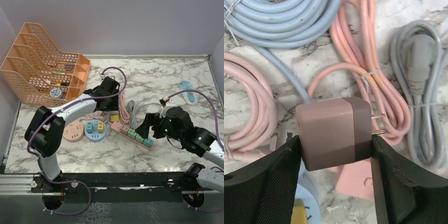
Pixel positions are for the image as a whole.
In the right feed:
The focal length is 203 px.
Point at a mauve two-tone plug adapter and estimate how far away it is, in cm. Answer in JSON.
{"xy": [333, 130], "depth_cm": 12.9}
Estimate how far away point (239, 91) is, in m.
0.197
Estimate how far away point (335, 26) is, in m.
0.193
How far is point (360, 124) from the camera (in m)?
0.132
